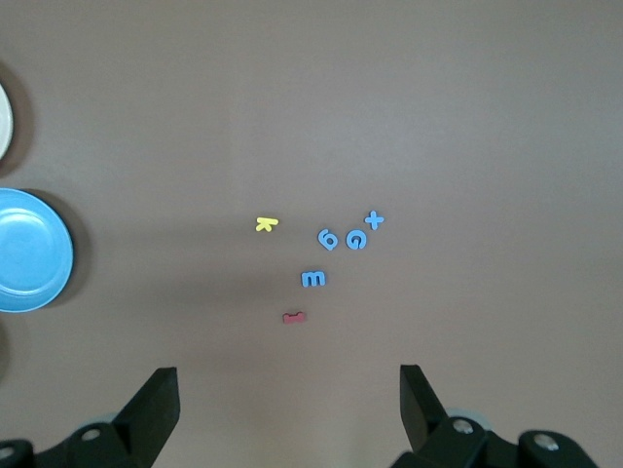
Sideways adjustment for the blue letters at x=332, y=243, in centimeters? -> right by 4.5
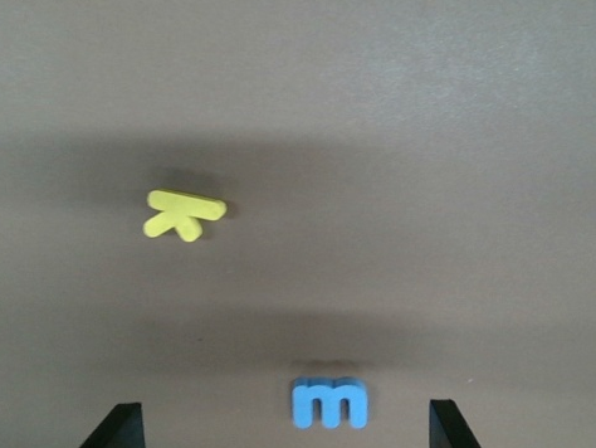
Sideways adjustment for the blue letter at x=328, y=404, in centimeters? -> right by 1.7
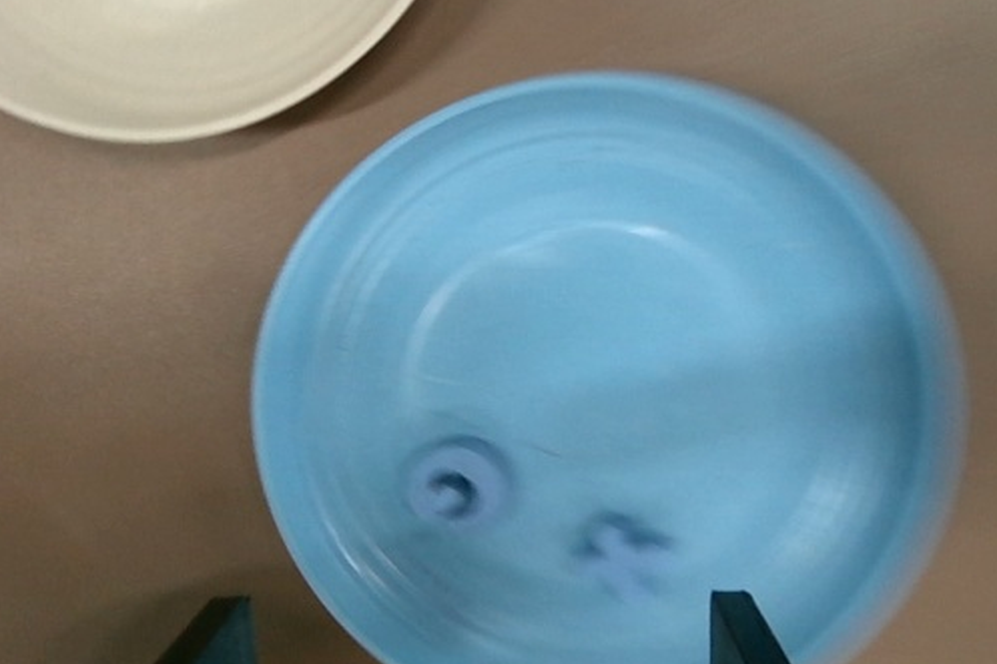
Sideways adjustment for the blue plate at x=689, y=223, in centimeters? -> right by 5.7
